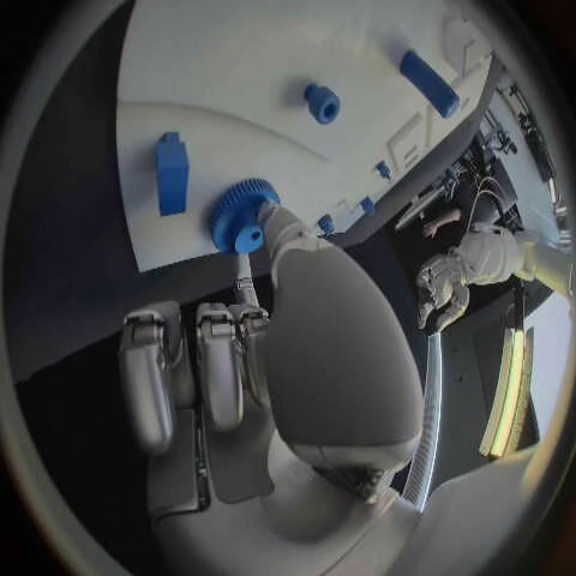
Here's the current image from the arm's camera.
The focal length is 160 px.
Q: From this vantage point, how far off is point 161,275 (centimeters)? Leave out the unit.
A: 14.4
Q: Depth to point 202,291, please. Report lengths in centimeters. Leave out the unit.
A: 23.4
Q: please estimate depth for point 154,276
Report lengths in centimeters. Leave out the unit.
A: 13.7
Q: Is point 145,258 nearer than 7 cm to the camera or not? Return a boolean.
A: false
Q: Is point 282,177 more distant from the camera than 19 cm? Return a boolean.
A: false
